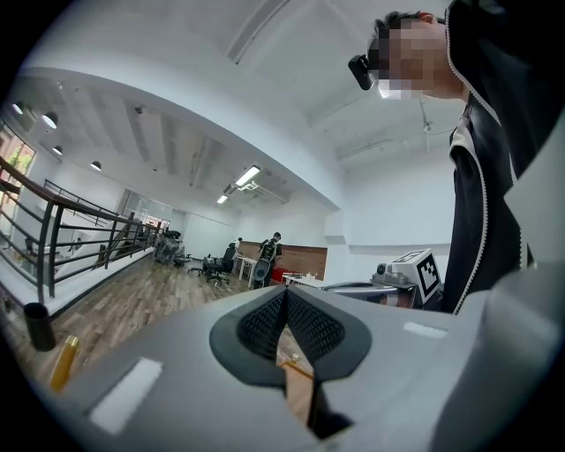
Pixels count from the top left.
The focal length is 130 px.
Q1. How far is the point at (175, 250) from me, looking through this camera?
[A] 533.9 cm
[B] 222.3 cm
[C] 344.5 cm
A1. C

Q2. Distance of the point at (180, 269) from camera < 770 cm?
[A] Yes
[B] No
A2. A

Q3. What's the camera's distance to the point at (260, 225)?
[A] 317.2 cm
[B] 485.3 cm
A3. B

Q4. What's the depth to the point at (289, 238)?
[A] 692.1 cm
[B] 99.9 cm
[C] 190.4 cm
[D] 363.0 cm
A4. D

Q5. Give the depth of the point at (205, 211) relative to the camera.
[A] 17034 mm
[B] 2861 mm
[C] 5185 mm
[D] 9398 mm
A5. C

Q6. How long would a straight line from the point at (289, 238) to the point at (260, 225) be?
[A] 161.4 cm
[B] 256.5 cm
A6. A

